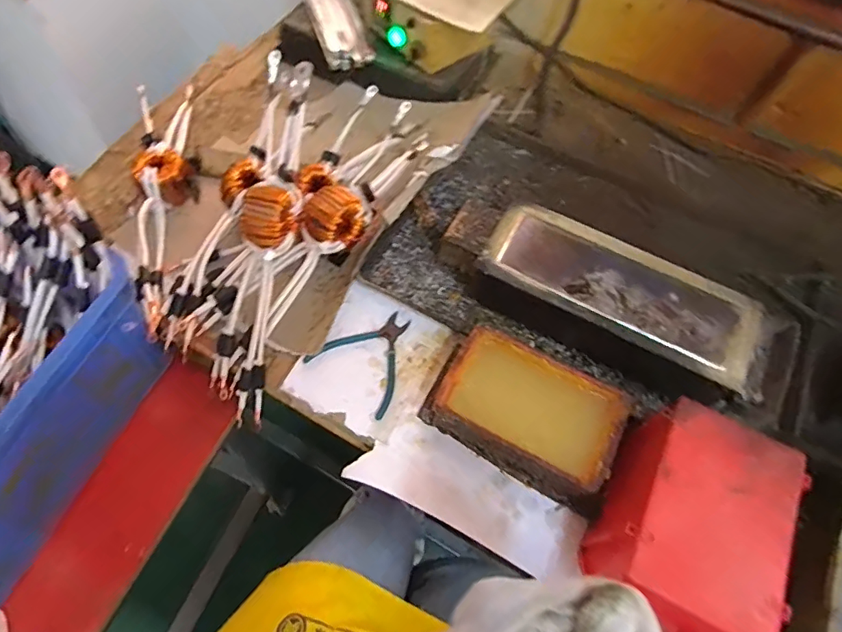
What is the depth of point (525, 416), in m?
0.57
